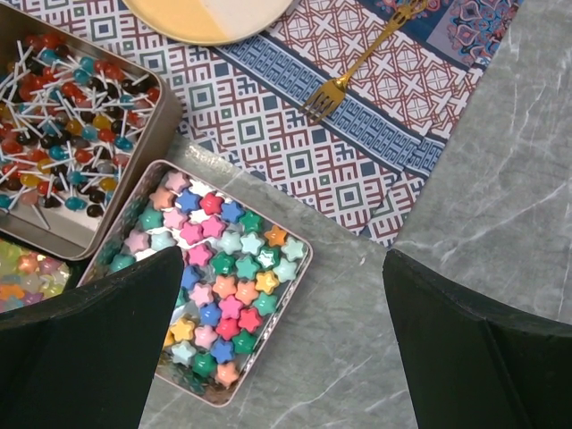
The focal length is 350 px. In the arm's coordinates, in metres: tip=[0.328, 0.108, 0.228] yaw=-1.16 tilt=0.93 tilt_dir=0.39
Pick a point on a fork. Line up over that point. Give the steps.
Fork: at (328, 97)
Spot straight below the gripper: (285, 242)
Offset right in the image ≈ 0.045 m
Offset up in the image ≈ 0.152 m
Image right, in the arm's axes = (cos(yaw), sin(yaw)) = (cos(-1.16), sin(-1.16)) = (0.399, -0.917)
Image up, in the arm's axes = (-sin(yaw), cos(yaw)) = (0.917, 0.399)
Move = offset right × image right + offset up × image up = 0.045 × (0.399, -0.917) + 0.152 × (0.917, 0.399) = (0.157, 0.019) m
Target = tip + move = (0.328, 0.108) + (0.157, 0.019) = (0.485, 0.127) m
Length of the move = √(0.157² + 0.019²) = 0.158 m
Lined up before the move (within 0.02 m)? 0.158 ≥ 0.02, so no
